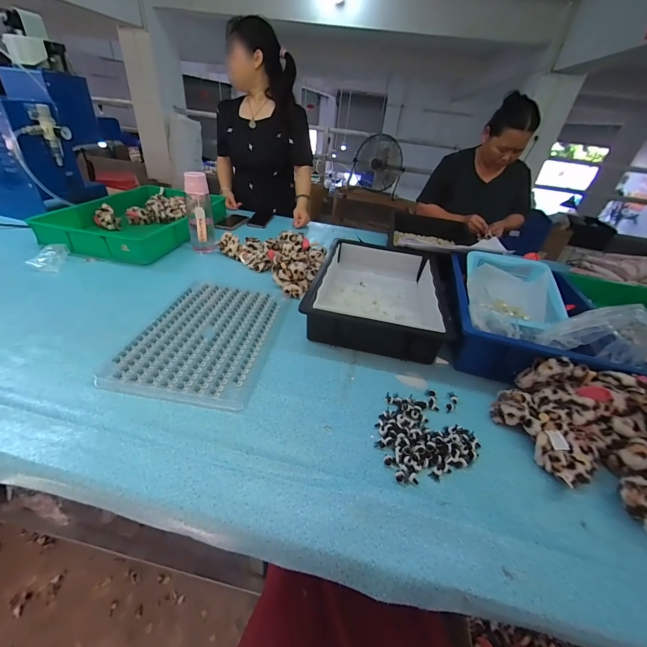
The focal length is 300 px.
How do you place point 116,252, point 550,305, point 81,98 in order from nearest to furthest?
point 550,305
point 116,252
point 81,98

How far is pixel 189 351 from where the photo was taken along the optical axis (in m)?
0.586

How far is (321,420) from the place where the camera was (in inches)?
19.53

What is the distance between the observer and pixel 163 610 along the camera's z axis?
2.726 feet

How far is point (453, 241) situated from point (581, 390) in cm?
88.3

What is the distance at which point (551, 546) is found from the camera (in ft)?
1.244

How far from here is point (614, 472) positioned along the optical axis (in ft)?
1.545

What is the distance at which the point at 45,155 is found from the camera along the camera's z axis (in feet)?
3.093

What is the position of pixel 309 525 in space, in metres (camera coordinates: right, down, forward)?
(-0.017, 0.246, 0.369)

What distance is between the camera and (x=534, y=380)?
0.549 m

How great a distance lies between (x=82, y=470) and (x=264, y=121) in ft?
4.491

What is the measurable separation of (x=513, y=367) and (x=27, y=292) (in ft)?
3.592

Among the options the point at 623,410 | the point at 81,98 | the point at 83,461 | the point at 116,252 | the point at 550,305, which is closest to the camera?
the point at 83,461

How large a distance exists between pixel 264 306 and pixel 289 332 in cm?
11.6

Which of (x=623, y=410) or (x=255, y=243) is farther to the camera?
(x=255, y=243)

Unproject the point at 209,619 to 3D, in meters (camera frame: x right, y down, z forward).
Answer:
(-0.314, 0.815, 0.834)

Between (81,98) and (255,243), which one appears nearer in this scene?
(255,243)

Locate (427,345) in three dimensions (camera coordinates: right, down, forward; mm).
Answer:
(208, 44, 608)

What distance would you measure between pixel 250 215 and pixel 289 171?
10.89 inches

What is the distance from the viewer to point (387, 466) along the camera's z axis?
17.25 inches

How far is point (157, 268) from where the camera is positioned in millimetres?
858

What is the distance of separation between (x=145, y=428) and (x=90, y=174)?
2.318 meters

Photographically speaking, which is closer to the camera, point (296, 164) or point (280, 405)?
point (280, 405)
